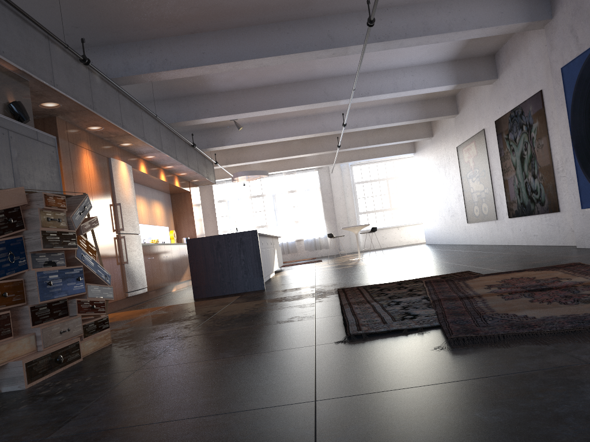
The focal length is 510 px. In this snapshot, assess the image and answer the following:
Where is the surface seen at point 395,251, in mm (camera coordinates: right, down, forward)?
(2561, 620, 16573)

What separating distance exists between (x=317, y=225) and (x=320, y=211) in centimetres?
63

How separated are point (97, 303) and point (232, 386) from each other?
2338 mm

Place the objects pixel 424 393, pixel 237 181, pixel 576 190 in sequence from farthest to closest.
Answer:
pixel 237 181, pixel 576 190, pixel 424 393

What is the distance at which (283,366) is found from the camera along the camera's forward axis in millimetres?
2689

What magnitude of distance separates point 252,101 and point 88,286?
708 centimetres

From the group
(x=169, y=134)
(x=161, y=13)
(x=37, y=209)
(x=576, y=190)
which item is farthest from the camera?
(x=169, y=134)

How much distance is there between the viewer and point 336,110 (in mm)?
13250

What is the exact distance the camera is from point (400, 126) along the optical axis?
53.6ft

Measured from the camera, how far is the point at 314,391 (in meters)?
2.17

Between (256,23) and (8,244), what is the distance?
5444mm

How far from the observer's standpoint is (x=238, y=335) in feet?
12.9

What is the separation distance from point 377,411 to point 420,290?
3306 mm

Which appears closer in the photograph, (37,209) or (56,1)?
(37,209)

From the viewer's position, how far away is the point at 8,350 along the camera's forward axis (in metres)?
3.04

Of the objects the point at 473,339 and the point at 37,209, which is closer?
the point at 473,339

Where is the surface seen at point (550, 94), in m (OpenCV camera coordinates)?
(3.87, -2.28, 8.46)

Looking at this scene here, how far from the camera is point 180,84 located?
9.71 meters

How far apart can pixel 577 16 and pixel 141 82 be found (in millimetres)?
6394

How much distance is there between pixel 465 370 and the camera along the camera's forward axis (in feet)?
7.13

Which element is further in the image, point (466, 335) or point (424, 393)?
point (466, 335)

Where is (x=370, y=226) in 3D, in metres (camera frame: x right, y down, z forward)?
(2.35, -0.25, 22.16)

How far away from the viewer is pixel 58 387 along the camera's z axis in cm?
294
